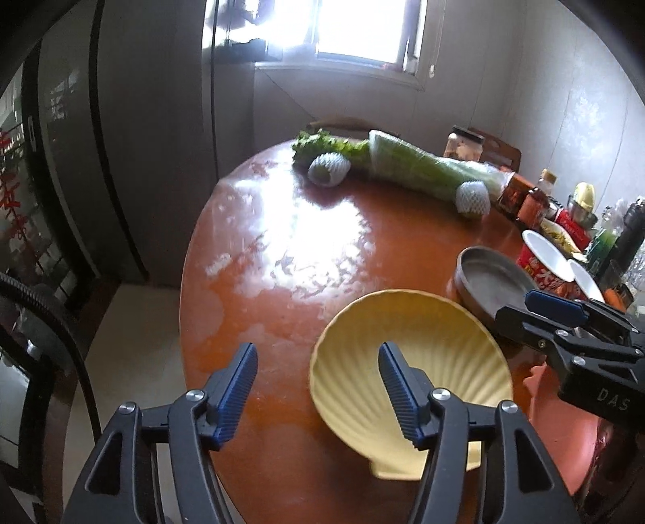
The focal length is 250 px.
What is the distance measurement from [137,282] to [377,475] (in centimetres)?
142.3

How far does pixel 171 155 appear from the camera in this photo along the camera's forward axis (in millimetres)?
636

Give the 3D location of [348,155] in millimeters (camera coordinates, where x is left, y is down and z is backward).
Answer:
(-47, -208, -371)

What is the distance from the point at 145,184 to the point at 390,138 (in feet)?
2.79

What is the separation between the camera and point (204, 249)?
0.789ft

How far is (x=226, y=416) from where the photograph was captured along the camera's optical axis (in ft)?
0.24

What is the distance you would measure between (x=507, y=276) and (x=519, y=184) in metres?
0.29

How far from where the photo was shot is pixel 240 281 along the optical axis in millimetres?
216

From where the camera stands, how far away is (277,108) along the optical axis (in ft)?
3.49

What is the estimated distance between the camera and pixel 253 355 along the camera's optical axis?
4.47 inches

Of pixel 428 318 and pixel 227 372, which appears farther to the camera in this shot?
pixel 428 318

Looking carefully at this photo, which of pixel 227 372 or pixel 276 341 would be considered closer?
pixel 227 372

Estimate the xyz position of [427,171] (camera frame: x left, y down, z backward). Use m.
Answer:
(-0.181, -0.185, -0.363)

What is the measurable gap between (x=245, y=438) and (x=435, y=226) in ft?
1.14

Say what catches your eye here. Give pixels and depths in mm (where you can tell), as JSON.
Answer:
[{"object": "yellow shell-shaped plate", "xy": [419, 363]}, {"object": "red-brown round table", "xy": [302, 226], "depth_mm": 285}]

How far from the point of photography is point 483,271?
267 millimetres

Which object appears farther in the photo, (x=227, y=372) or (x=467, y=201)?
(x=467, y=201)

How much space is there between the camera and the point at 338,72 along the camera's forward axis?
37.02 inches
